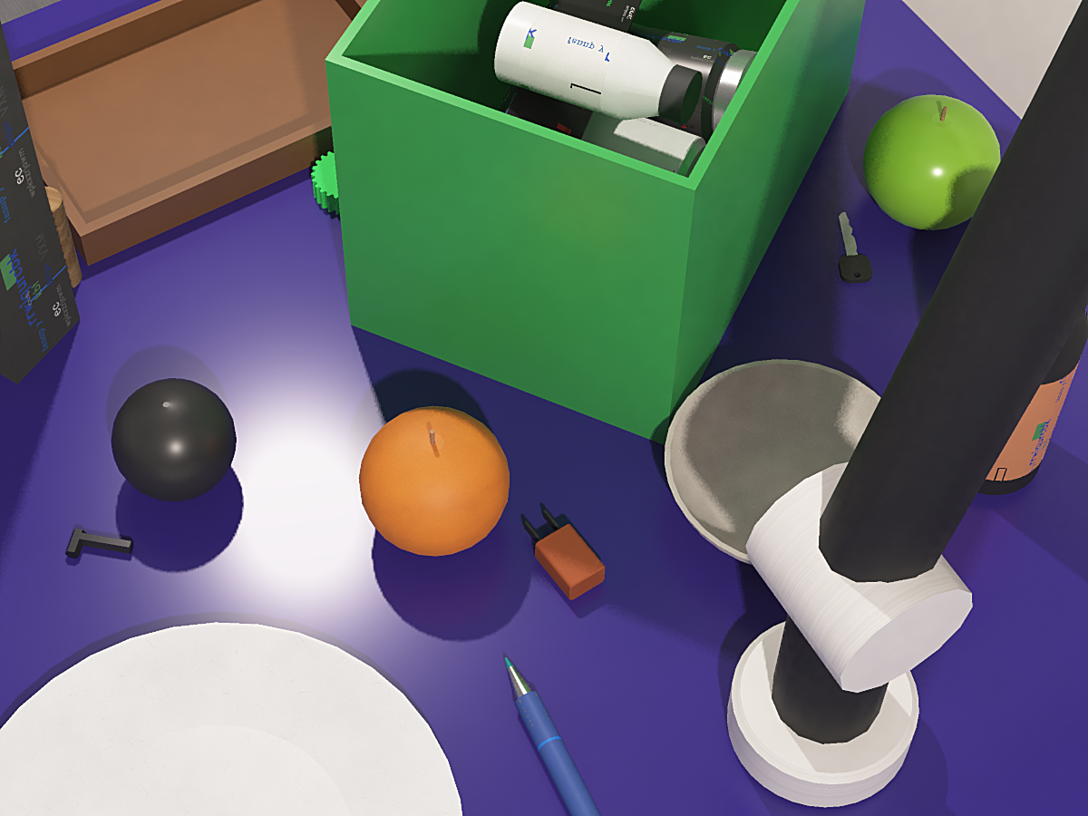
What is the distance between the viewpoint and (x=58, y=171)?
1313 millimetres

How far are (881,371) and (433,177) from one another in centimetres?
30.1

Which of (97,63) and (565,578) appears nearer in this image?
(565,578)

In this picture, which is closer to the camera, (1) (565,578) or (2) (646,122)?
(1) (565,578)

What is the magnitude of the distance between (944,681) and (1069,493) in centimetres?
14.4

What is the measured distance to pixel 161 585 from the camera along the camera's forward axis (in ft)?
3.780

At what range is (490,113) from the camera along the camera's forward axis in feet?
3.458

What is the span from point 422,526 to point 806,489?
23.4 cm

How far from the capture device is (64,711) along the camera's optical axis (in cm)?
109.5

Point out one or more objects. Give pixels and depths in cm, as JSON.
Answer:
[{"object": "hex key", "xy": [95, 542], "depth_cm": 115.9}, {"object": "bottle", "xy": [593, 66], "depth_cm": 115.7}]

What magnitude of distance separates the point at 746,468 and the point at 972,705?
18.2 centimetres

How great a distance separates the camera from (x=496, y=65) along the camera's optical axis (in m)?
1.181

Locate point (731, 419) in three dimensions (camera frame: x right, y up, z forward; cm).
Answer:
(10.5, -0.6, 120.2)

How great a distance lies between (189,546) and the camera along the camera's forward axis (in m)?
1.166

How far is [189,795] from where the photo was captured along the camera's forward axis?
1079 millimetres

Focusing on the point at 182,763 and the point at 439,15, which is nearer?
the point at 182,763

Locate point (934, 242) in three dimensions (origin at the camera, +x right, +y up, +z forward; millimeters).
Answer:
(236, 100, 1296)

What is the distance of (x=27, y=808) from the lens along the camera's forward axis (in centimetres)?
106.7
